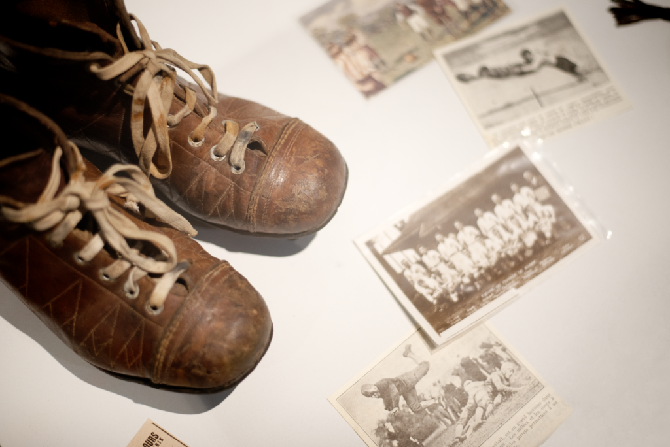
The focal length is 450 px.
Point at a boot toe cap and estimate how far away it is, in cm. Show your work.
Pixel: (215, 335)
Opposite edges: (176, 386), (251, 285)
Size in the image = sqrt((251 - 176)**2 + (386 - 285)**2) = 126 px
True size ~ 7.4 cm
Depth = focal length * true size / size in the image = 450 * 7.4 / 126 = 26.4 cm
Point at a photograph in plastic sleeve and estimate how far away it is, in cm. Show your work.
Pixel: (477, 242)
Opposite edges: (388, 286), (571, 200)
Size in the image = sqrt((571 - 388)**2 + (286 - 200)**2) = 202 px
True size ~ 16.6 cm
Depth = focal length * true size / size in the image = 450 * 16.6 / 202 = 37.0 cm
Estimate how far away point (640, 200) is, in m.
0.397
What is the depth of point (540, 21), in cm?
43.8
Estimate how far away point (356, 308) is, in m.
0.350
